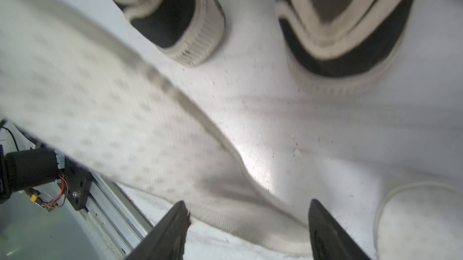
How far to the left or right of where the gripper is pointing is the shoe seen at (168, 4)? Probably 0.063m left.
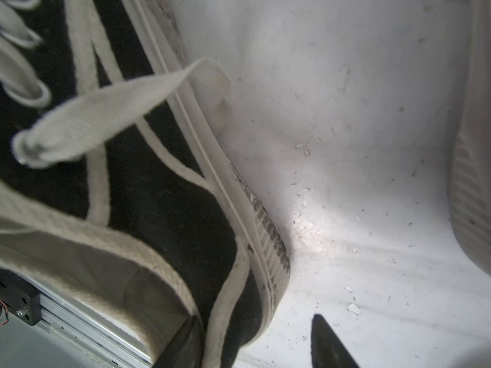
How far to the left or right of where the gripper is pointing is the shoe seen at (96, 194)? Probably 0.050m left.
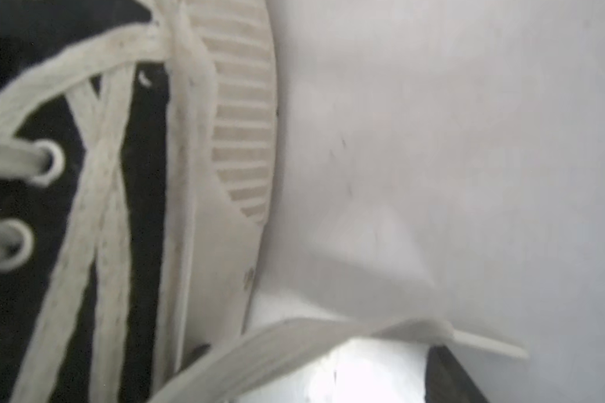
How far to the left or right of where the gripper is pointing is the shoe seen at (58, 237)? Probably 0.054m left.
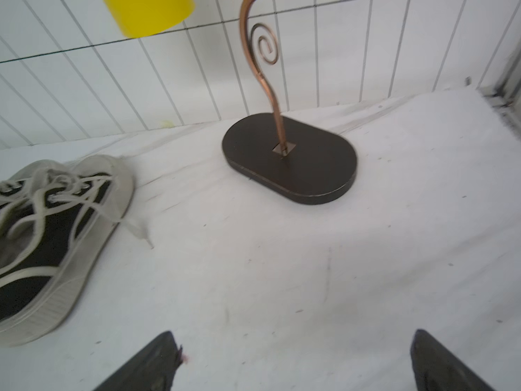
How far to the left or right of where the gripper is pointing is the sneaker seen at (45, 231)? Probably 0.298m left.
